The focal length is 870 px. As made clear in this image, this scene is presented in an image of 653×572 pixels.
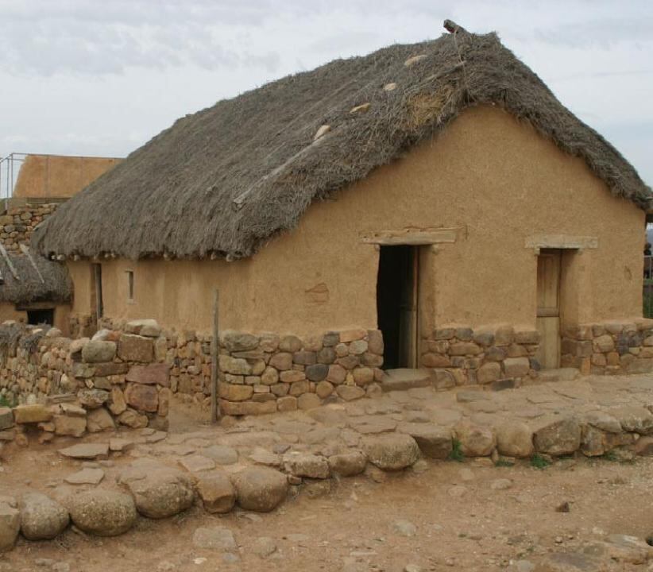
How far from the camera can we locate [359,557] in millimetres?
6648

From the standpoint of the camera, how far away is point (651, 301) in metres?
18.5

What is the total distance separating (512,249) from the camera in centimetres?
1118

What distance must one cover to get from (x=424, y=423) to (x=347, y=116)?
3682 millimetres

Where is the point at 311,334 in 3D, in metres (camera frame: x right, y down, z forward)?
(-0.18, 0.56, 9.88)

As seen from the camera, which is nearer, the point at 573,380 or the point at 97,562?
the point at 97,562

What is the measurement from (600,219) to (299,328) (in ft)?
15.6

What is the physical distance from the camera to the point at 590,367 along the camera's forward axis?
11.9 meters

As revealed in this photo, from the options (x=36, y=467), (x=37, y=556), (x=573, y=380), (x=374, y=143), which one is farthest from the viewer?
(x=573, y=380)

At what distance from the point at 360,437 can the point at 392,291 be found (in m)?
4.32

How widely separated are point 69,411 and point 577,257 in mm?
7131

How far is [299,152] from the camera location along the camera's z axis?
9867 mm

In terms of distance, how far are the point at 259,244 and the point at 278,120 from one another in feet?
10.9

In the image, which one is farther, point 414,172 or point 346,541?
point 414,172

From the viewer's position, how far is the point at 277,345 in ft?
31.7

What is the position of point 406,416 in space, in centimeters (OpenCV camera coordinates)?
(88, 145, 959)

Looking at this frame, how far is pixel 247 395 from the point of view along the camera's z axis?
9555 mm

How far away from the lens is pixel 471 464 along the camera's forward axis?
29.1ft

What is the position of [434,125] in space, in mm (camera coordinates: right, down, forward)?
(1285, -1897, 10258)

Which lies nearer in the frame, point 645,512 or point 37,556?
point 37,556

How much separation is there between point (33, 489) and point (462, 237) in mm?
6052

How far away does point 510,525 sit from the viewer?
24.4ft

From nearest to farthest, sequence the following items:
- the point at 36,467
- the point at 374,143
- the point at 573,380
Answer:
1. the point at 36,467
2. the point at 374,143
3. the point at 573,380
